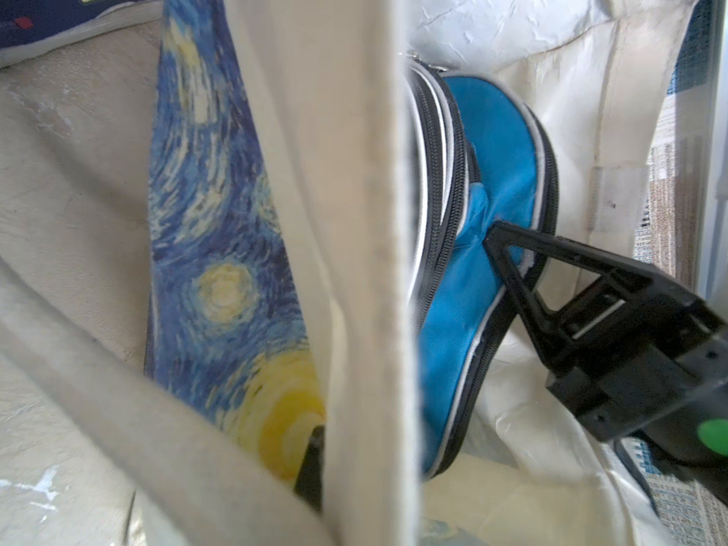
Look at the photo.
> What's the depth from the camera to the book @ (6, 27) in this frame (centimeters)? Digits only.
15.5
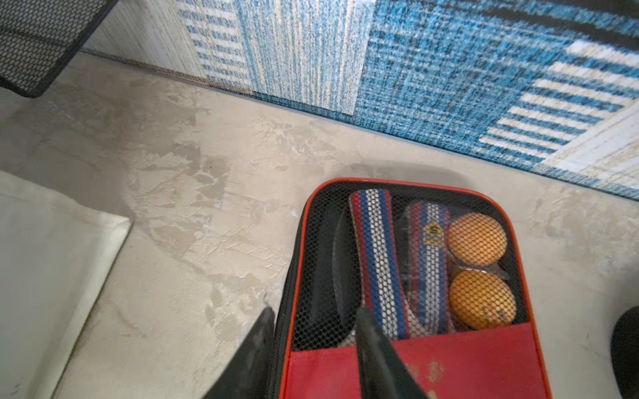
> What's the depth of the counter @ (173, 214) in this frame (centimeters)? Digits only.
21.9
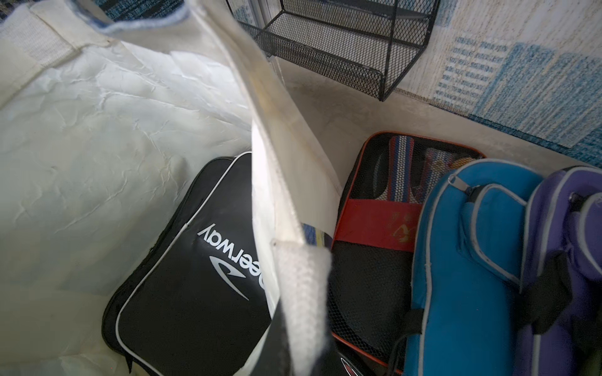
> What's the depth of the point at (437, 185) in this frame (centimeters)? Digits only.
23.7
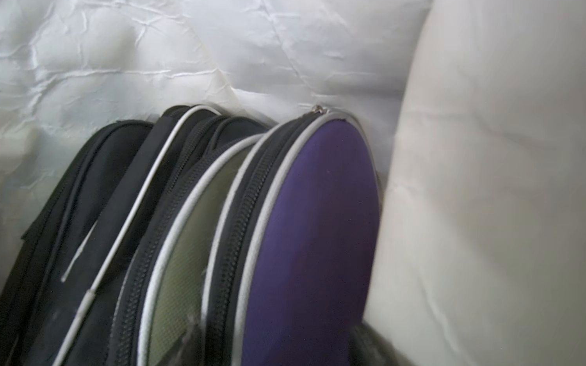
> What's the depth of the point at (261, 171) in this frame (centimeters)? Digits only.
9.9
